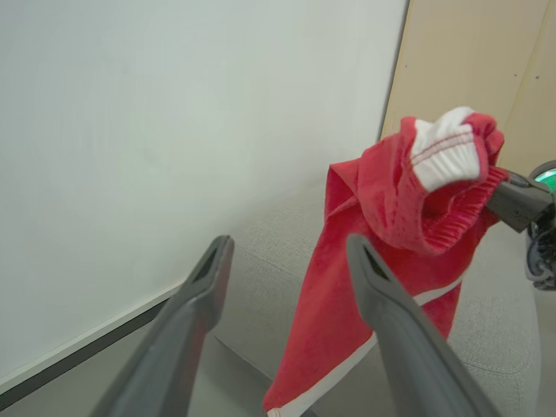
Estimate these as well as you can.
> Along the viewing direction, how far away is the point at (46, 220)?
Seen from the camera, the point at (46, 220) lies at a depth of 49.5 cm.
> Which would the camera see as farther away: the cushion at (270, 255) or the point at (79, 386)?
Of the cushion at (270, 255) and the point at (79, 386), the more remote from the camera is the point at (79, 386).
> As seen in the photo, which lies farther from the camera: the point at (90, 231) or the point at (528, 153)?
Between the point at (528, 153) and the point at (90, 231), the one that lies farther from the camera is the point at (528, 153).
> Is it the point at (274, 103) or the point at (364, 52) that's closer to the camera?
In the comparison between the point at (274, 103) and the point at (364, 52), the closer to the camera is the point at (274, 103).
